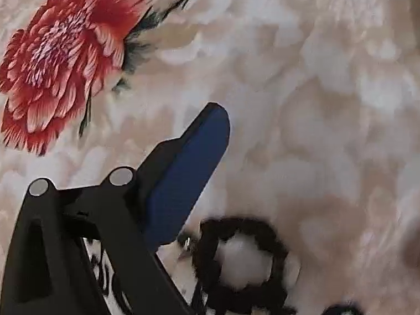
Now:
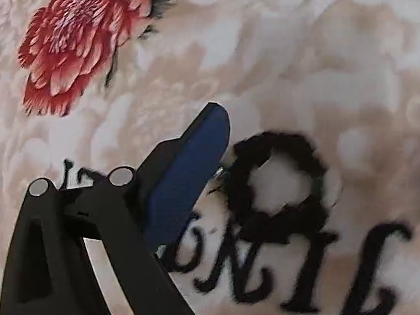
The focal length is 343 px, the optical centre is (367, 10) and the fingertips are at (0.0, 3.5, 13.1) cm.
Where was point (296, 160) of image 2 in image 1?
[260, 242]
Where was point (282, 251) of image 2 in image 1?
out of view
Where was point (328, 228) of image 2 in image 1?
[287, 304]
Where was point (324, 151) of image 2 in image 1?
[286, 238]
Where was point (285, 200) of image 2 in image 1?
[249, 278]
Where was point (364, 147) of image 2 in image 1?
[324, 234]
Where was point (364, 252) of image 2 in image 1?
out of view
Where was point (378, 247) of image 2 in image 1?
out of view
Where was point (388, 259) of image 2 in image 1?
out of view
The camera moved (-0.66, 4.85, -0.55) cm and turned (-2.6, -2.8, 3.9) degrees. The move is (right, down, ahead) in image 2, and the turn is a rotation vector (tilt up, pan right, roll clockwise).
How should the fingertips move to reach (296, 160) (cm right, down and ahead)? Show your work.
In image 1: (260, 242)
Lens distortion: too large to triangulate
Depth ~ 17.5 cm
Right of the camera ~ -3.9 cm
Down from the camera ~ 8.4 cm
From the fingertips = (right, down, depth) - fingertips = (-3.9, 8.4, 17.5) - (0.0, 3.5, 13.1) = (-3.9, 4.9, 4.4) cm
Between the fingers? no
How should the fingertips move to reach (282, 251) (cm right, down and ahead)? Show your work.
In image 1: out of view, so can't triangulate
Depth ~ 14.2 cm
Right of the camera ~ -4.4 cm
Down from the camera ~ 12.5 cm
From the fingertips = (right, down, depth) - fingertips = (-4.4, 12.5, 14.2) - (0.0, 3.5, 13.1) = (-4.4, 9.0, 1.1) cm
Between the fingers? no
